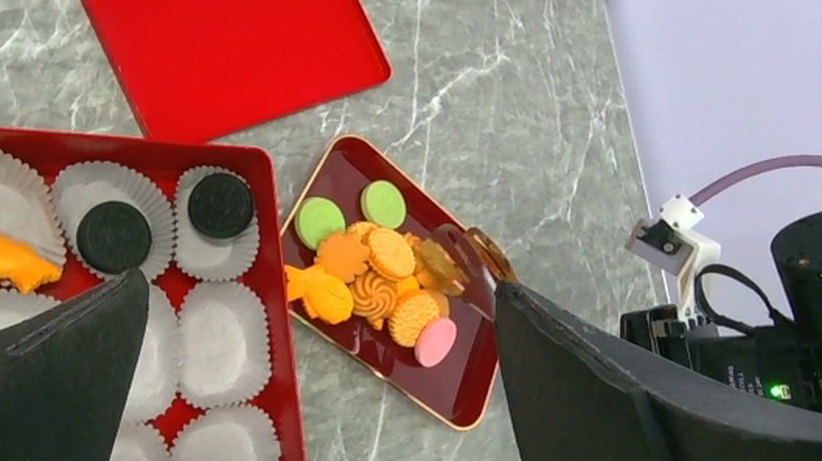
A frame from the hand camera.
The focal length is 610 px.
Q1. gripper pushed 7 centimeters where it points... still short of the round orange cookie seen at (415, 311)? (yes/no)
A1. Yes.

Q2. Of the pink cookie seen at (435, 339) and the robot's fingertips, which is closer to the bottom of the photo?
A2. The pink cookie seen at (435, 339) is closer to the bottom edge than the robot's fingertips.

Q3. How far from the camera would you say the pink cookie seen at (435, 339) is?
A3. About 50.7 centimeters.

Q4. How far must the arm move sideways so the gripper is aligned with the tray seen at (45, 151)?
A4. Maybe 17.2 centimeters left.

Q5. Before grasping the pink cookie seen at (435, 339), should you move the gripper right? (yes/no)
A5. Yes.

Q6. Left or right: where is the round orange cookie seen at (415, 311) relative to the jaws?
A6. That's right.

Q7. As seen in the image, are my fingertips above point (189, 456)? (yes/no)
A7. Yes.

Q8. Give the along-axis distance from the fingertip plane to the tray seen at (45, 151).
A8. Roughly 17.4 centimeters.

